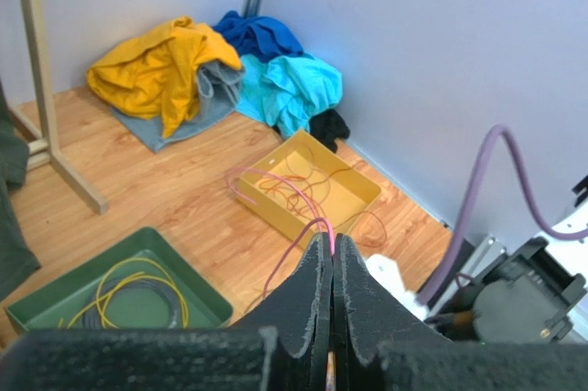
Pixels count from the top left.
End to end, the dark blue cloth at [258, 36] spans about 0.21 meters.
The physical width of the dark blue cloth at [258, 36] comes out to 0.08 meters.
In terms of distance to the camera, between the dark blue cloth at [258, 36] and the green tray the larger belongs to the dark blue cloth.
